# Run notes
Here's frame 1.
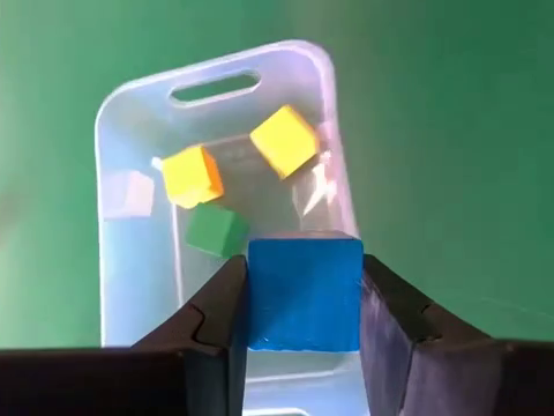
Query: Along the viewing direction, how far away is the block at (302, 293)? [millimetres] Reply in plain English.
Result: The block at (302, 293) sits about 96 millimeters away.
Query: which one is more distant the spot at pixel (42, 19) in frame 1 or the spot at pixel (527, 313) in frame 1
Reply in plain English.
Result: The farther one is the spot at pixel (42, 19) in frame 1.
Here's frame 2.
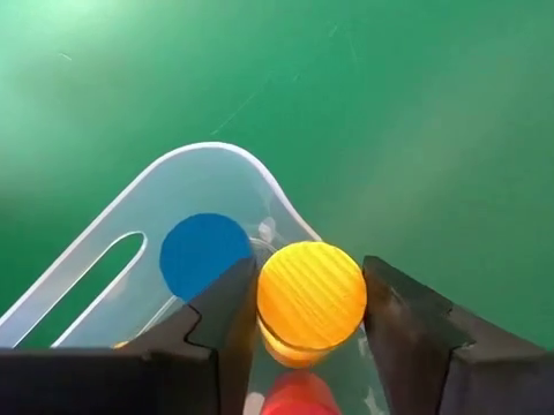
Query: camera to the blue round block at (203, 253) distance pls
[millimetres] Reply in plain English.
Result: Looks like 112 millimeters.
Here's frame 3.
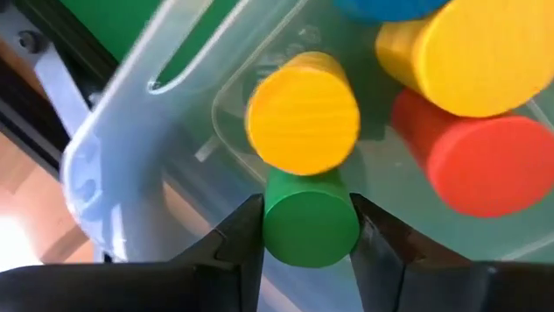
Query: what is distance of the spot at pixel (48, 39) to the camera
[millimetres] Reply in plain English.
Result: 121 millimeters or so.
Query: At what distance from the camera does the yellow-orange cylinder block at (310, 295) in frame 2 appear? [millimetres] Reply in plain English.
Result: 92 millimeters from the camera.
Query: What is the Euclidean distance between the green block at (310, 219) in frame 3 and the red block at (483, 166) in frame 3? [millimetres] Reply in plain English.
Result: roughly 47 millimeters
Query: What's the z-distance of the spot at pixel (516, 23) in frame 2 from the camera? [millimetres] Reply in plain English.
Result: Looks like 204 millimeters.
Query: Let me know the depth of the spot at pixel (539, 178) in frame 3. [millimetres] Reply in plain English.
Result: The camera is 65 millimeters from the spot at pixel (539, 178) in frame 3.
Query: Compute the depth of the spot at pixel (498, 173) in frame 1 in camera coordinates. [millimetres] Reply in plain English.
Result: About 242 millimeters.
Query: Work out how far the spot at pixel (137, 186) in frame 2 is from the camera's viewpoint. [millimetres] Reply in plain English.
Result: Approximately 110 millimeters.
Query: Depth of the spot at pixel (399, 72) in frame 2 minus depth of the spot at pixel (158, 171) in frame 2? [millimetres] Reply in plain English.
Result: The spot at pixel (399, 72) in frame 2 is farther by 88 millimeters.
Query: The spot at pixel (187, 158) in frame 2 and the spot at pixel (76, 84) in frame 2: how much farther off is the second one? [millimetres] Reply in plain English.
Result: Around 92 millimeters deeper.
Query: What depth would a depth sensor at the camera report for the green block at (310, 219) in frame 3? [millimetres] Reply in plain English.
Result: 86 millimeters or so.
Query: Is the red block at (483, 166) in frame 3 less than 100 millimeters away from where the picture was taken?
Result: yes
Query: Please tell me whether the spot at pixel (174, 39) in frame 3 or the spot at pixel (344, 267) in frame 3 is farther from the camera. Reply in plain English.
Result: That's the spot at pixel (344, 267) in frame 3.
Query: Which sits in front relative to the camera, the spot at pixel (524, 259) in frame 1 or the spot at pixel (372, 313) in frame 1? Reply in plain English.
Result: Pretty sure it's the spot at pixel (372, 313) in frame 1.
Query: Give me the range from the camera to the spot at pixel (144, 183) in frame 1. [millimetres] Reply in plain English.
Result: Depth: 251 millimeters.
